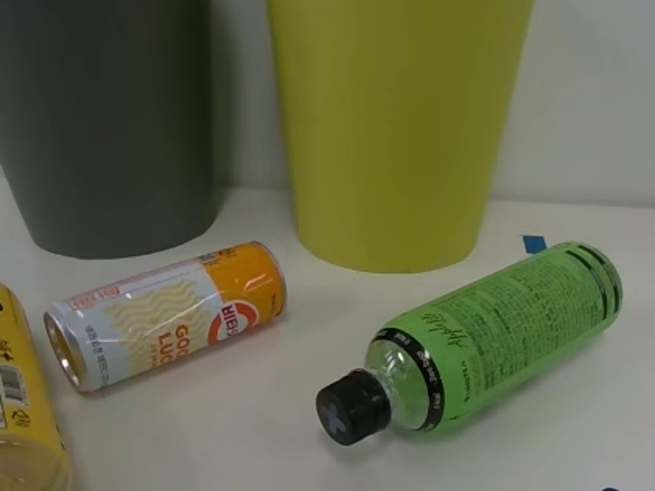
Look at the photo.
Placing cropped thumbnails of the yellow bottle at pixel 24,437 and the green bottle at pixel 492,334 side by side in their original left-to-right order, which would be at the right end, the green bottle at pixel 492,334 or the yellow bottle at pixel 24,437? The green bottle
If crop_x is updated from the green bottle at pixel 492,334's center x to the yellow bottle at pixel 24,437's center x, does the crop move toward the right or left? Left
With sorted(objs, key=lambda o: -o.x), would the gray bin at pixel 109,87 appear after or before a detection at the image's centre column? After
